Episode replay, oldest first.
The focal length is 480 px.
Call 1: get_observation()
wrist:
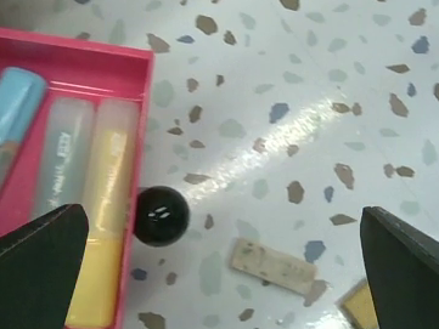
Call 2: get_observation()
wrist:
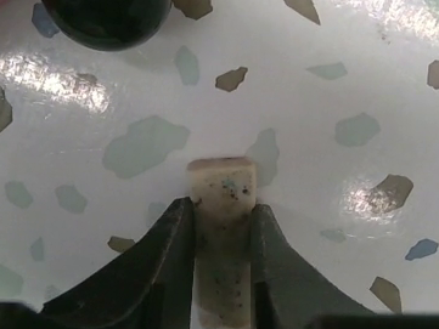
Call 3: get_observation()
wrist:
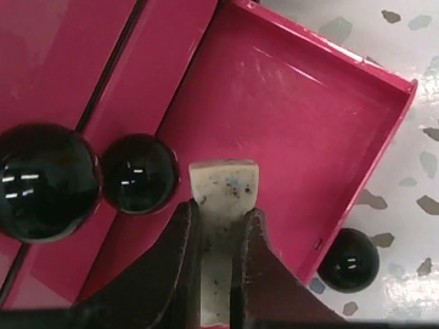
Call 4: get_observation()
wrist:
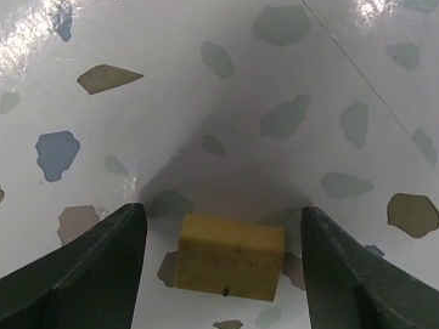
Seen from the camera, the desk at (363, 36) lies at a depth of 12.5 centimetres.
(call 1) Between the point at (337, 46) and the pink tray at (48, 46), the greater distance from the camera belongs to the point at (337, 46).
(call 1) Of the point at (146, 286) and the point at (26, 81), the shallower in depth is the point at (26, 81).
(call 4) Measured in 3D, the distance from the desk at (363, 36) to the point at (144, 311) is 12.0 centimetres.
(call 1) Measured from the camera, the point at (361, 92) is 35.6 centimetres away.
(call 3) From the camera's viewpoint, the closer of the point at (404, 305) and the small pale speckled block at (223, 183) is the small pale speckled block at (223, 183).
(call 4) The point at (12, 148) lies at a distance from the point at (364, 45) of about 10.9 centimetres.
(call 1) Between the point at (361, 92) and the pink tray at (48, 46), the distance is 22.7 centimetres.
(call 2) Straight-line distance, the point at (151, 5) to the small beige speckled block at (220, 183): 5.7 centimetres.
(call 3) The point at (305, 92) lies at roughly 24.8 centimetres from the camera.
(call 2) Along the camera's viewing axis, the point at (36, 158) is 14.9 centimetres out.
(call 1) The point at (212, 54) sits 35.6 centimetres from the camera.
